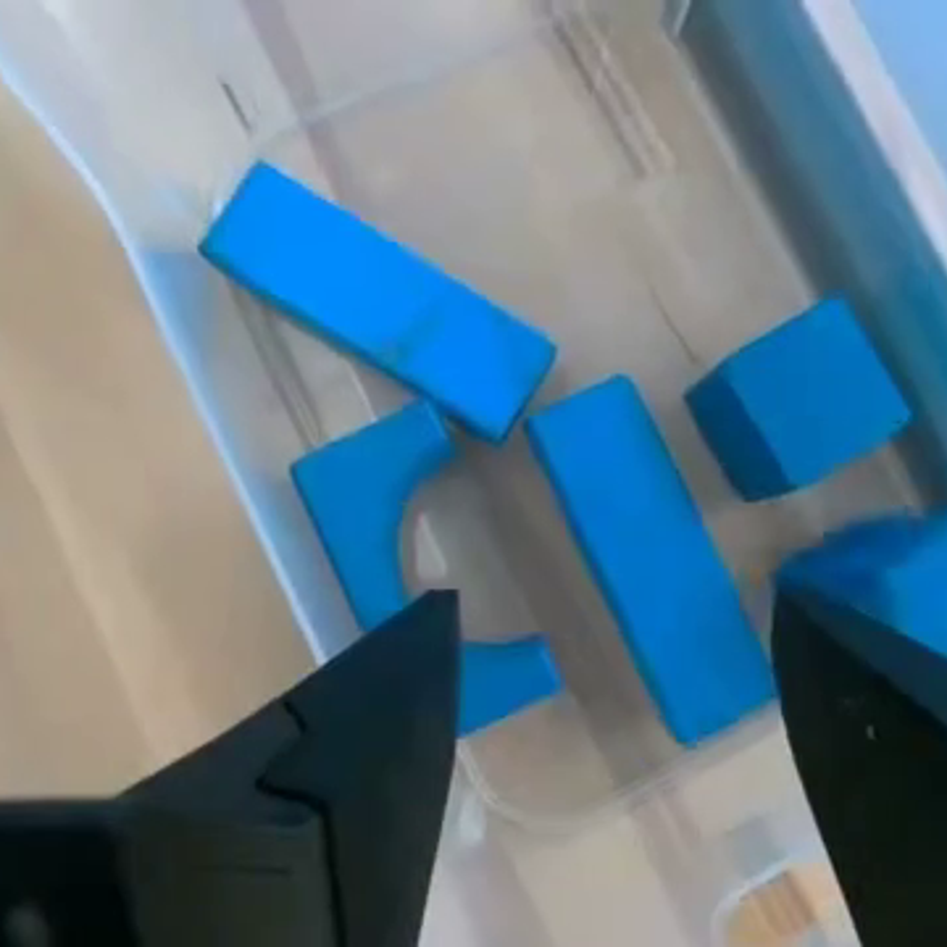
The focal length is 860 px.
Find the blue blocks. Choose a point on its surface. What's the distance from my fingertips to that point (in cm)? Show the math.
Where the fingertips would meet: pixel (627, 621), depth ≈ 10.9 cm
Blue blocks: pixel (624, 551), depth ≈ 17.8 cm
Ahead = object depth - fingertip depth = 17.8 - 10.9 = 6.9 cm
Right of the fingertips ≈ 0.6 cm
Down from the fingertips ≈ -0.3 cm
Distance = √(ahead² + right² + down²) = √(6.9² + 0.6² + (-0.3)²) = 6.9 cm
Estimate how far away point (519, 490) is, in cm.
19.8
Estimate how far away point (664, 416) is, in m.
0.20
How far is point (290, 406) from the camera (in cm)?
19.6
